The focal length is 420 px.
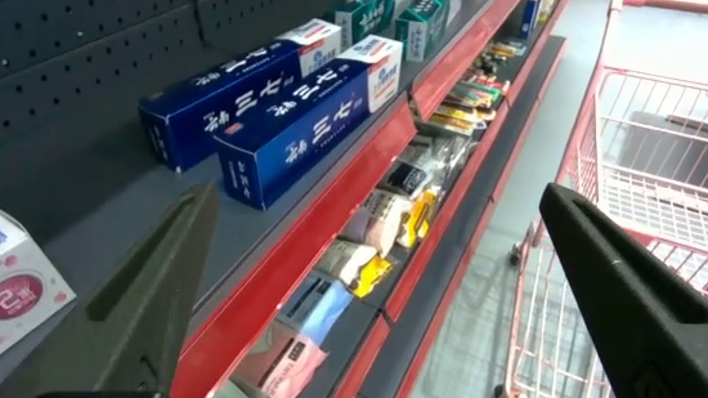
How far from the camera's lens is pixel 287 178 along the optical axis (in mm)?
329

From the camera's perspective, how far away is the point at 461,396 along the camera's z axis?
44.37 inches

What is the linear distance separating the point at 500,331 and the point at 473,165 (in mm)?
540

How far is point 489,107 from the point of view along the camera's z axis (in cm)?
123.0

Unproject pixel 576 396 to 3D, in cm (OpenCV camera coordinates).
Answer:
(58.8, 52.2, 110.7)

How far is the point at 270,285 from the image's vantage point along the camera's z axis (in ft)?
0.970

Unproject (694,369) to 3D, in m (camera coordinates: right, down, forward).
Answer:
(0.057, 0.028, 0.070)

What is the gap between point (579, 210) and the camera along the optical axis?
0.374ft

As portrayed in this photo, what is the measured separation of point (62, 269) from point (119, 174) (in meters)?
0.105

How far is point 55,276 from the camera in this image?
9.77 inches

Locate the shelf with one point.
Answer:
[94,188]

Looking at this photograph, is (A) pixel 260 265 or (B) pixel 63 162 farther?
(B) pixel 63 162

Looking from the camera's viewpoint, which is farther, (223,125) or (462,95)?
(462,95)

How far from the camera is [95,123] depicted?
0.438m

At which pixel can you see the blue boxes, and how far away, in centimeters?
(294, 111), 32.4 centimeters

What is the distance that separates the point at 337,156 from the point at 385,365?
0.826 metres

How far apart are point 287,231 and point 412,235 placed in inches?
22.34

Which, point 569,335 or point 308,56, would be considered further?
point 569,335

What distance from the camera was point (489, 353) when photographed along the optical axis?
121.5 cm
